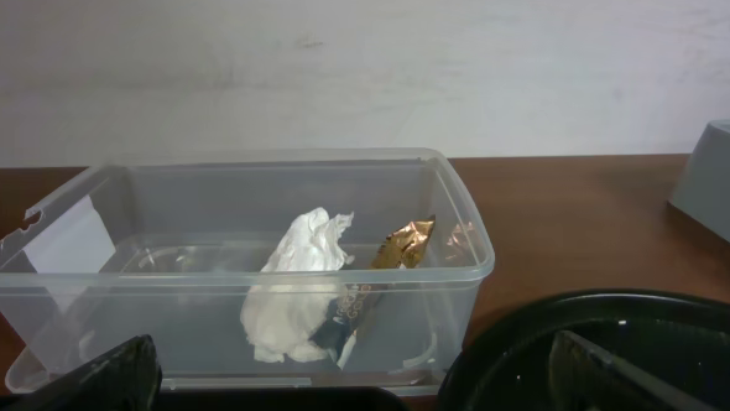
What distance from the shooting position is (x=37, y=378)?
0.891 ft

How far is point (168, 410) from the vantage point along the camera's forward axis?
0.232 metres

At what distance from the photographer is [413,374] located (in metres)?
0.283

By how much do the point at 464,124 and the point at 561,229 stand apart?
0.223 metres

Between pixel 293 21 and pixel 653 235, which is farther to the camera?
pixel 293 21

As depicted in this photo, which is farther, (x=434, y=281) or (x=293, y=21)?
(x=293, y=21)

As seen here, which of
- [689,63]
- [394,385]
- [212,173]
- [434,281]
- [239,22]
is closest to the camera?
[434,281]

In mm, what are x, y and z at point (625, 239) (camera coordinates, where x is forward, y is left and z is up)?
(442, -286, -37)

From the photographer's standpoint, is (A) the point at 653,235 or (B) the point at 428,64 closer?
(A) the point at 653,235

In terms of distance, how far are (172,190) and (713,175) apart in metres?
0.578

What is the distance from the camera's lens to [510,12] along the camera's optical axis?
1.758 feet

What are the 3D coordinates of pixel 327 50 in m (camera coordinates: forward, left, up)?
(0.548, 0.052, 0.211)

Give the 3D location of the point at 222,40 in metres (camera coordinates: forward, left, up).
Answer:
(0.534, 0.191, 0.221)

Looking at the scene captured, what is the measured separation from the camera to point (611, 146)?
2.084 ft

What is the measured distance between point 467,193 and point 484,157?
357mm

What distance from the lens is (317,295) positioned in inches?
9.01

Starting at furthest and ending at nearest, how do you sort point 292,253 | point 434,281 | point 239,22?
point 239,22 → point 292,253 → point 434,281

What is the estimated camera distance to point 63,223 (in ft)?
0.998

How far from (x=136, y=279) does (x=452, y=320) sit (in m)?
0.185

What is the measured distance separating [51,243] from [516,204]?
476mm

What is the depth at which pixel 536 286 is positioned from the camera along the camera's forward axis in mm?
373

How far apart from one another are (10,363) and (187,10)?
43.4cm

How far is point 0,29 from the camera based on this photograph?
0.515m
